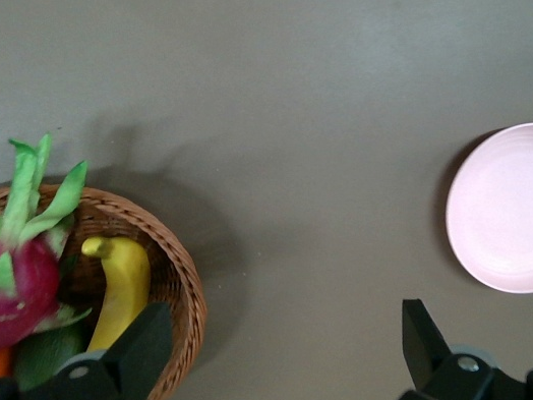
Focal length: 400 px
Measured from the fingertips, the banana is 26.0cm away.
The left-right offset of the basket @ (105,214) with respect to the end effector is 18.9cm left.
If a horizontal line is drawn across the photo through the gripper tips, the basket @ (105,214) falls above it.
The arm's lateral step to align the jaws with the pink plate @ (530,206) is 26.7cm right.
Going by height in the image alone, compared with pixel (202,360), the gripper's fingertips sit higher.
